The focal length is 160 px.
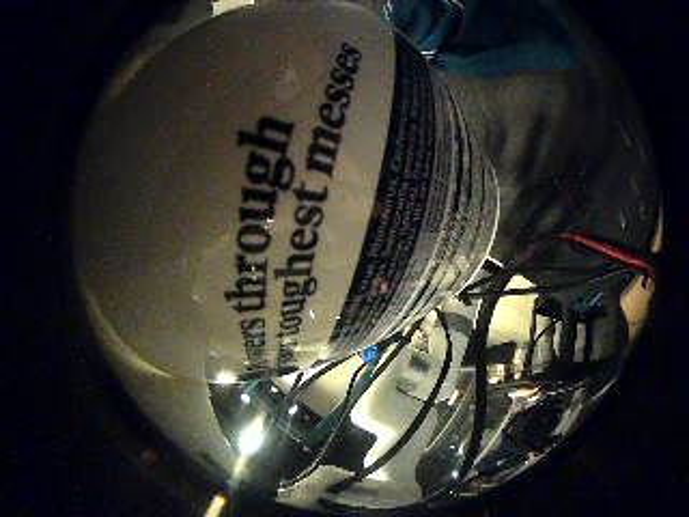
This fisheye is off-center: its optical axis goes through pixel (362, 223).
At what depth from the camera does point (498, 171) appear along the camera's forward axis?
17.5 cm

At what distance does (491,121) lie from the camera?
0.15 metres
